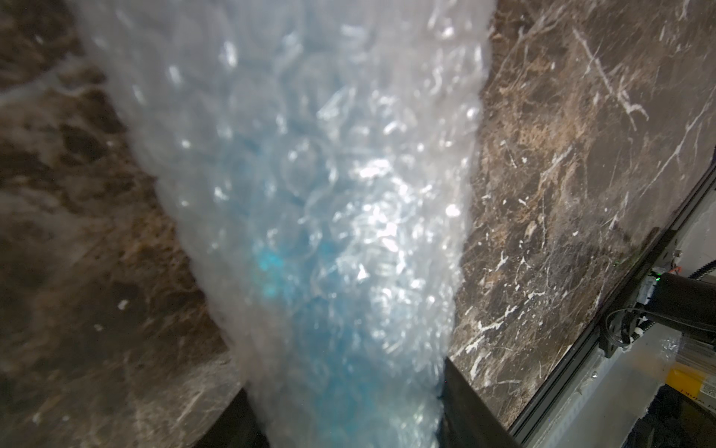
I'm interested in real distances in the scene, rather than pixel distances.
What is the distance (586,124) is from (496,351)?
18.4 cm

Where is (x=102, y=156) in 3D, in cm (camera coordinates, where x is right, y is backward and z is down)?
(-7.3, -7.3, -1.8)

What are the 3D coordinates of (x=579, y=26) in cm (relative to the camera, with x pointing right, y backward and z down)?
(14.8, -16.5, -12.2)

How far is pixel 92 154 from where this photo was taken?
7.2 cm

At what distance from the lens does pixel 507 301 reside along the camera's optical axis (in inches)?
7.76

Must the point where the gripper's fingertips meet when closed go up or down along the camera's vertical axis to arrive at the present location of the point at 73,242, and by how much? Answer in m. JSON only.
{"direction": "up", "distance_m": 0.045}

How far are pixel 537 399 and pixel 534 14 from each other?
1.079 ft

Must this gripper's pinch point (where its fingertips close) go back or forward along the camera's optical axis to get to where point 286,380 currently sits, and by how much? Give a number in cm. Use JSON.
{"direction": "back", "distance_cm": 3.8}

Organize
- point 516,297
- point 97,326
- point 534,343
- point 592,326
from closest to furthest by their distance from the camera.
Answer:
point 97,326
point 516,297
point 534,343
point 592,326

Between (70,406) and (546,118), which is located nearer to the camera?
(70,406)

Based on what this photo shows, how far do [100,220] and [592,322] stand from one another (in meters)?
0.44

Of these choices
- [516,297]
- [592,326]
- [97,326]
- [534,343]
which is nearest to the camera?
[97,326]

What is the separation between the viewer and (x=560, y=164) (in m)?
0.19

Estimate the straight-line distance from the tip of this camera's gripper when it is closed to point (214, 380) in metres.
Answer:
0.06

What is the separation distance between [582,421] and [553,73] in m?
0.45

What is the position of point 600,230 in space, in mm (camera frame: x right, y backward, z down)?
(250, -254, 7)

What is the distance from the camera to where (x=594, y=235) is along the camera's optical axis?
0.25m

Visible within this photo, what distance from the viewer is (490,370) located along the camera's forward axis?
0.683 ft

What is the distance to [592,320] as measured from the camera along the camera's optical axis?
0.982ft

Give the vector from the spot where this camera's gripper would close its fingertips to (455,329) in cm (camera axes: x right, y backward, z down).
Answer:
(6.9, -7.7, 1.8)

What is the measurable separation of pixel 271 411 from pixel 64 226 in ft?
0.25

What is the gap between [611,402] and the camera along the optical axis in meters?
0.42

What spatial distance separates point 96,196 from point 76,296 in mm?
30

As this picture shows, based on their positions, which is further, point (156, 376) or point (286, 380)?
point (156, 376)

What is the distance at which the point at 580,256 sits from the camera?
0.24 metres

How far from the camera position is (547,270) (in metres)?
0.22
